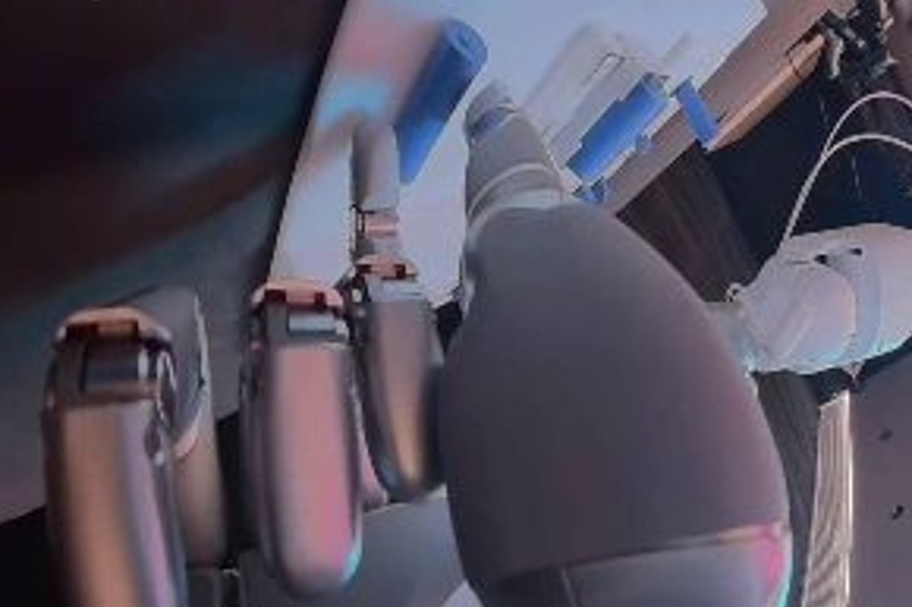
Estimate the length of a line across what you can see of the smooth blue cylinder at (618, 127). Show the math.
Real size: about 5.9 cm
Endpoints: (574, 172), (661, 85)
Size in the image = sqrt((661 - 574)^2 + (172 - 85)^2) = 123 px
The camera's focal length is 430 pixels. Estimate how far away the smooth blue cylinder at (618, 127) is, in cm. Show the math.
Depth = focal length * real size / size in the image = 430 * 5.9 / 123 = 20.6 cm
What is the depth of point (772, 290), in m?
0.35
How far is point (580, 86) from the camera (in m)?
0.17
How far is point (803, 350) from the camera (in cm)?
31.2
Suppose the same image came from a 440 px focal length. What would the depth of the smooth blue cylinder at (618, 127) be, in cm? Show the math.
Depth = focal length * real size / size in the image = 440 * 5.9 / 123 = 21.1 cm
